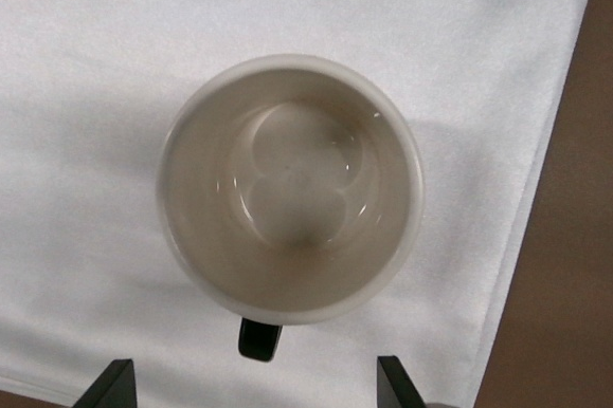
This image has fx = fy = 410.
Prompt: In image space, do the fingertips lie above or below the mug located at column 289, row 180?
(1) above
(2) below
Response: 2

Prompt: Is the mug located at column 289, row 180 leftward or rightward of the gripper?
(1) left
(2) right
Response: 2

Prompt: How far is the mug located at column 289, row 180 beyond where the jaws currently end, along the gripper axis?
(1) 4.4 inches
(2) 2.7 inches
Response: 2

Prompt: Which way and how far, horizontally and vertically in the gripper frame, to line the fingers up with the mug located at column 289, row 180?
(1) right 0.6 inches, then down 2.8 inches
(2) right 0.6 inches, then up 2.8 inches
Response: 2

